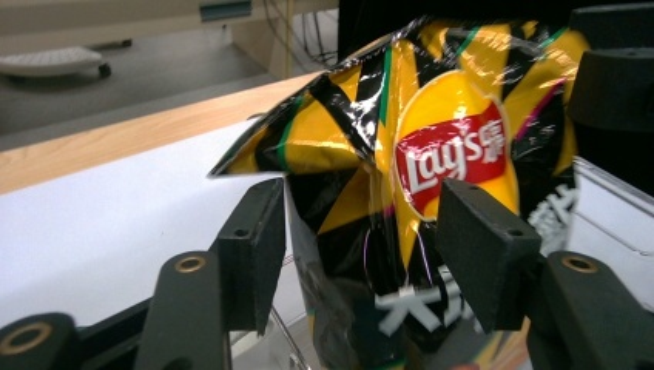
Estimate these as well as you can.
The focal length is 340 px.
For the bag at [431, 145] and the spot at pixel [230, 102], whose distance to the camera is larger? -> I think the spot at pixel [230, 102].
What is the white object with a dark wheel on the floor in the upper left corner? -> Probably the base of a chair
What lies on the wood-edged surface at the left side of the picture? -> A large, flat white sheet or panel lies on the wood-edged surface.
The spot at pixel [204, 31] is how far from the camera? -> The camera is 202.2 cm from the spot at pixel [204, 31].
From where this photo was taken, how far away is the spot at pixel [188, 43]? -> I'd say 188.6 cm.
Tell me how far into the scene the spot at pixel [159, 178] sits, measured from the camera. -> I'd say 30.8 cm.
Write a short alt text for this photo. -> A shiny black and yellow Lay's chip bag seen between the dark jaws of a gripper, with a table and office floor behind.
